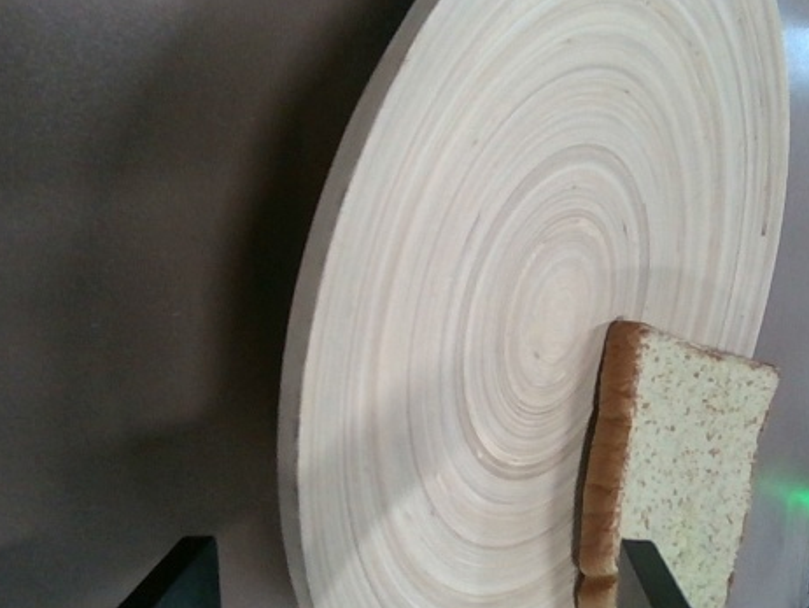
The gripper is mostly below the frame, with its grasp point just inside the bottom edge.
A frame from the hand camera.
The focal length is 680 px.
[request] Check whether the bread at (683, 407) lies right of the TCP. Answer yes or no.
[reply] Yes.
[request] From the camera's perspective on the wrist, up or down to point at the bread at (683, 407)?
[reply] Up.
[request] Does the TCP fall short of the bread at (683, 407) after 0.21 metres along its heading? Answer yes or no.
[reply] No.
